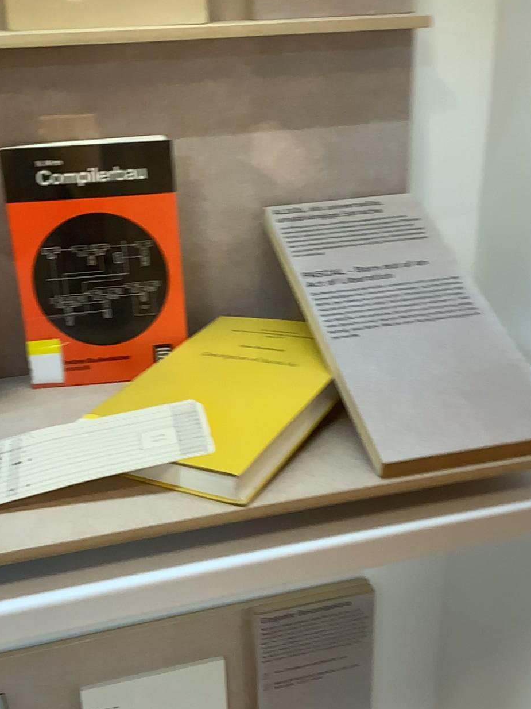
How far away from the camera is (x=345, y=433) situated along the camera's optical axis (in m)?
0.68

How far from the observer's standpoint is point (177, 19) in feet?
2.45

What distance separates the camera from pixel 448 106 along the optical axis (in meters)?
0.91

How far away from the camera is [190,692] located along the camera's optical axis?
1.07m

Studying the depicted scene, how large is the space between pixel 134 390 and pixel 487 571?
0.51 meters

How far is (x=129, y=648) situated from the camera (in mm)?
1051

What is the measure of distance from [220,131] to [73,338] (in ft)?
0.72

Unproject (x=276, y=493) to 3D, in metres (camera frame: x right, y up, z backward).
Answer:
(0.01, -0.10, -0.63)

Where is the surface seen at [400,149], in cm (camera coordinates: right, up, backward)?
(13, 20, -88)

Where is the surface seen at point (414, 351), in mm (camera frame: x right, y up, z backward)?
(116, 2, -717)

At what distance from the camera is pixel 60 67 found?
0.76 m

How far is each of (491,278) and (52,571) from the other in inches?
21.6

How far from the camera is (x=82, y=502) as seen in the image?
0.63 m

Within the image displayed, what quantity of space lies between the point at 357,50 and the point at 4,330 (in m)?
0.40

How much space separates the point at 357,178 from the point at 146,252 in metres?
0.22

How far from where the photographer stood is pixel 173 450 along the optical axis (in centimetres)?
63

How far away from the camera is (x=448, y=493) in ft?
2.25
